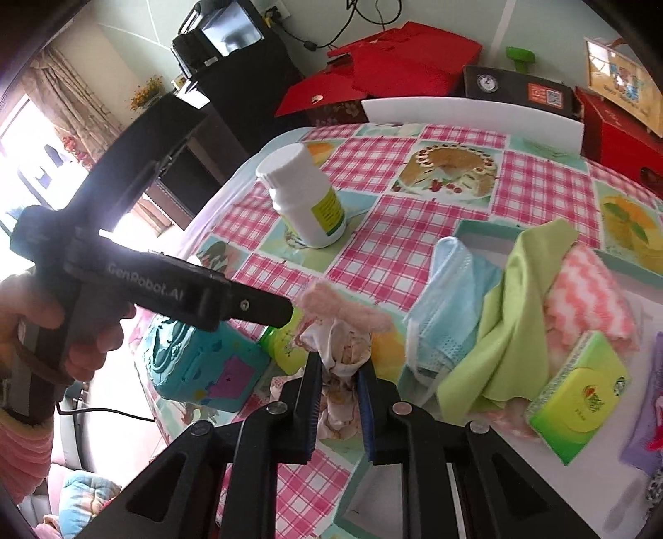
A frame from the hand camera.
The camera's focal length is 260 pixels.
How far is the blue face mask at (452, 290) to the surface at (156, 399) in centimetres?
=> The distance is about 35.1 cm.
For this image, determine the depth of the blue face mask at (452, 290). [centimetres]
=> The depth is 14.2 cm.
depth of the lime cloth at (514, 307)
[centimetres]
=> It's roughly 11.5 cm from the lens.
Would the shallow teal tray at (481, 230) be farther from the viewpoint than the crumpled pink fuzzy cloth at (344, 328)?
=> yes
